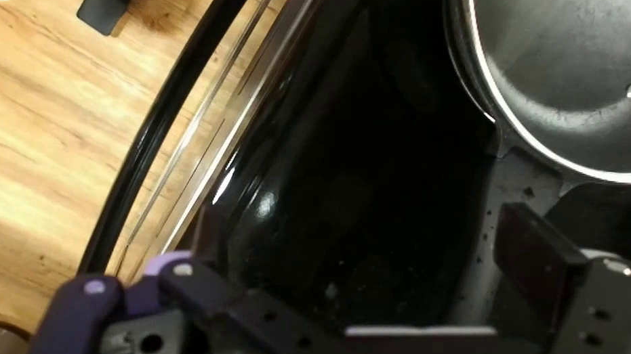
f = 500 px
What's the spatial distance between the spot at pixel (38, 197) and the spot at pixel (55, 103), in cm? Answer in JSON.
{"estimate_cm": 21}

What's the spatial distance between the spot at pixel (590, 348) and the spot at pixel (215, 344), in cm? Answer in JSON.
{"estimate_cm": 7}

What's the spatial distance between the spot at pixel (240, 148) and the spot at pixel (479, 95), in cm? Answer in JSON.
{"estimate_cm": 15}

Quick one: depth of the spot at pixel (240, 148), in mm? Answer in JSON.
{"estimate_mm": 322}

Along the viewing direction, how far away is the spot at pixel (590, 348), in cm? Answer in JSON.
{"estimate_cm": 9}

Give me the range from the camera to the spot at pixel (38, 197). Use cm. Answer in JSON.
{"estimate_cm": 106}

